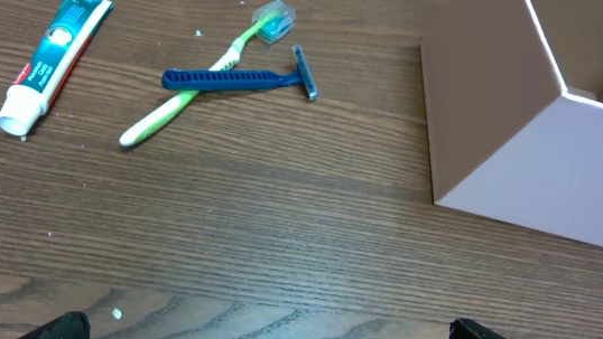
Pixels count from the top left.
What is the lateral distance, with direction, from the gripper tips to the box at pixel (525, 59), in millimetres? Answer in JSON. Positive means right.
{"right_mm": 139}
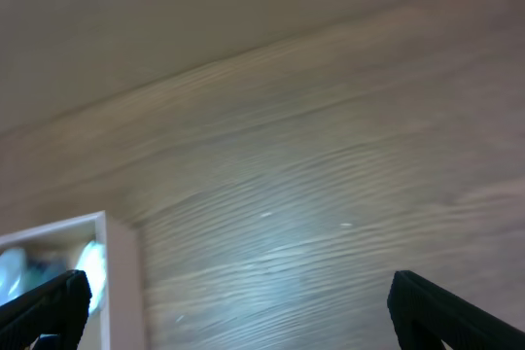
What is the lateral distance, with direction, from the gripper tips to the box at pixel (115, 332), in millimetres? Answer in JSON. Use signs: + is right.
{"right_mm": -141}
